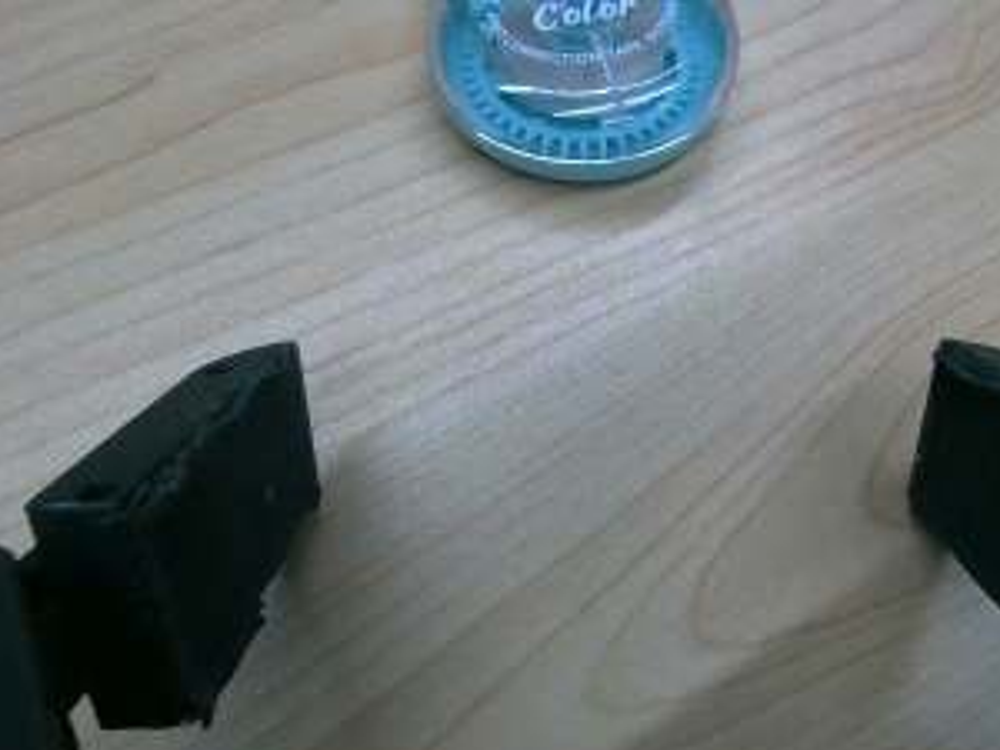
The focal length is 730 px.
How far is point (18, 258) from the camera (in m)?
0.116
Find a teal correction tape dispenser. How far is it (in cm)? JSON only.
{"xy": [585, 81], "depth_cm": 11.6}
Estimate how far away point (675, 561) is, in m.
0.098
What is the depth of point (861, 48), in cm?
13.7
